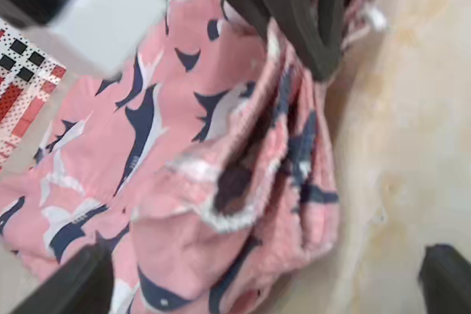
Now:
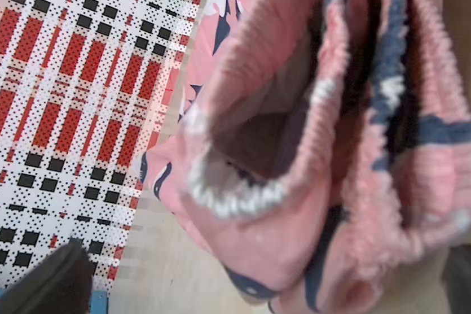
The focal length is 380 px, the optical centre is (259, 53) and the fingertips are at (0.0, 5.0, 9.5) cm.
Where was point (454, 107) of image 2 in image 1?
[329, 183]
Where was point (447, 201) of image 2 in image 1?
[318, 236]
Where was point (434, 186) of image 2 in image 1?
[312, 227]
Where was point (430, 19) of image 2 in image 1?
[323, 130]
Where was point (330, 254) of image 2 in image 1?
[243, 268]
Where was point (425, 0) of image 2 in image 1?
[322, 118]
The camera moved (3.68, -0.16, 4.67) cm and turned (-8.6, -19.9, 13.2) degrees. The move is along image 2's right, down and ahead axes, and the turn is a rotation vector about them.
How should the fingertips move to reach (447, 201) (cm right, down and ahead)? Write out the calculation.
Match in image 1: (318, 236)
Lens distortion: small, but non-square pixels can throw off triangulation
Depth ≈ 8.3 cm
Right of the camera = (x − centre x) × depth / focal length = (447 − 259) × 8.3 / 380 = 4.1 cm
Down from the camera = (y − centre y) × depth / focal length = (201 − 53) × 8.3 / 380 = 3.2 cm
From the fingertips = (right, down, depth) − fingertips = (4.1, 3.2, 8.3) − (0.0, 5.0, 9.5) = (4.1, -1.8, -1.2) cm
Would the fingertips close on that exact spot? no
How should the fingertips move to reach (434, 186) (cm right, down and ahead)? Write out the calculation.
Match in image 1: (312, 227)
Lens distortion: small, but non-square pixels can throw off triangulation
Depth ≈ 8.6 cm
Right of the camera ≈ 4.0 cm
Down from the camera ≈ 2.8 cm
From the fingertips = (right, down, depth) − fingertips = (4.0, 2.8, 8.6) − (0.0, 5.0, 9.5) = (4.0, -2.2, -0.9) cm
Would the fingertips close on that exact spot? no
